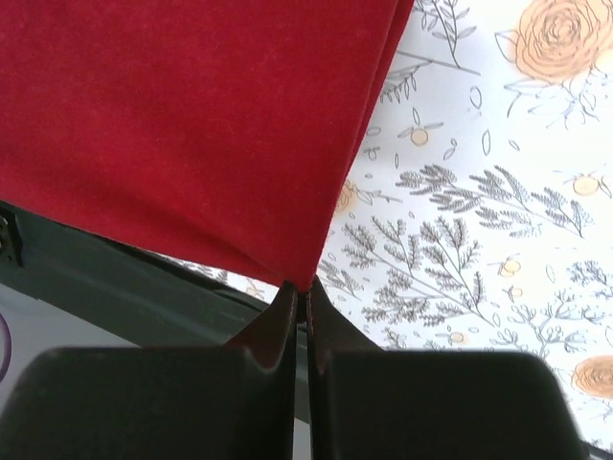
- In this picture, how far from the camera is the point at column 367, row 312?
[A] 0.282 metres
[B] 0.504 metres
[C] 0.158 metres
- A
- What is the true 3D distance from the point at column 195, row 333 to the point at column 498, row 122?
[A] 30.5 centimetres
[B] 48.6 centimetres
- A
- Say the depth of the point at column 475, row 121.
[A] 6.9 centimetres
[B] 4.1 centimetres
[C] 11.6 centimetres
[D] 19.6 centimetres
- D
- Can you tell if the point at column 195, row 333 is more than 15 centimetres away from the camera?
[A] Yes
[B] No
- A
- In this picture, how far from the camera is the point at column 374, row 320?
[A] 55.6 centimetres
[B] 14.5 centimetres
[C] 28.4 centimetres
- C
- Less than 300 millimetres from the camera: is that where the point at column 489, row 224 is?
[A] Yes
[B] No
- A
